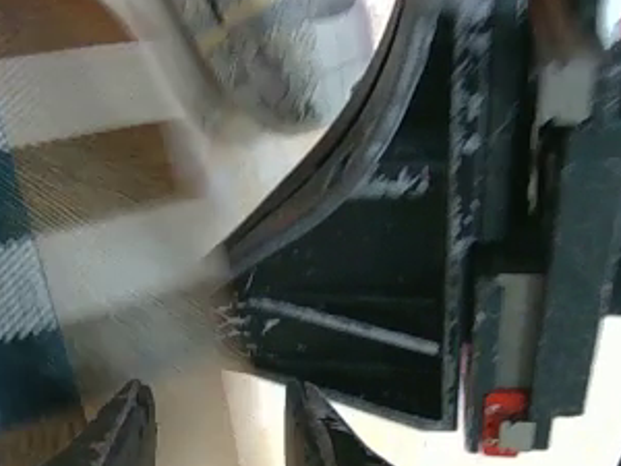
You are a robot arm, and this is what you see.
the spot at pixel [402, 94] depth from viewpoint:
145mm
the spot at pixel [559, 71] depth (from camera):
120mm
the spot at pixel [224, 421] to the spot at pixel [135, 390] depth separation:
43mm
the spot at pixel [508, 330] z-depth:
156mm
